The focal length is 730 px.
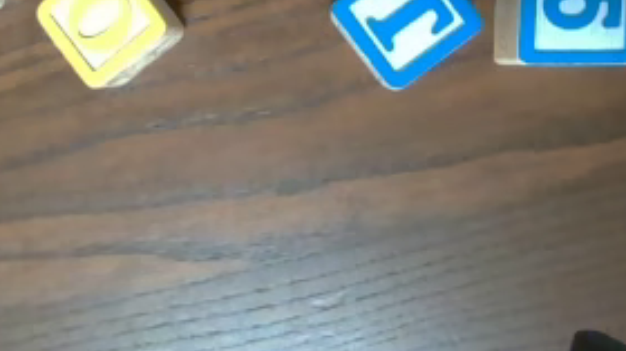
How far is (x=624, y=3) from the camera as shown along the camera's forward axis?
7.84 inches

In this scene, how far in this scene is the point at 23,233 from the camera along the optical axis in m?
0.242

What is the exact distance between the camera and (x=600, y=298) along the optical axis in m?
0.242

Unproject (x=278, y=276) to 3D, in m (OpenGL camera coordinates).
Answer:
(-0.012, -0.033, -0.243)

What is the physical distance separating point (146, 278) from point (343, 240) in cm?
6.8

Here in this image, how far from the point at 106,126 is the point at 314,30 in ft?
0.248

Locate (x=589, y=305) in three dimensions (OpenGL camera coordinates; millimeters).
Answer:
(85, -40, -242)

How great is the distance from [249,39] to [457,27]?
0.218 feet

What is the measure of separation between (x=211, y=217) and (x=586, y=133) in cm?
12.0

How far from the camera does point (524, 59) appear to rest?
201 millimetres

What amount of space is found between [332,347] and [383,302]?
0.023 m

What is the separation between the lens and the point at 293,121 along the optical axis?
235 millimetres

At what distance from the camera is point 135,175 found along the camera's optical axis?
23.9 centimetres

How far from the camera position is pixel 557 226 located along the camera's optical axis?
239 millimetres

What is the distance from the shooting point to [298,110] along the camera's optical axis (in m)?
0.235

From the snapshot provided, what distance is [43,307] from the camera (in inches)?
9.69

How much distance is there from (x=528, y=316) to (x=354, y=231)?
0.198ft

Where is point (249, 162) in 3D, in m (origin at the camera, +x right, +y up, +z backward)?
(-0.022, 0.004, -0.237)
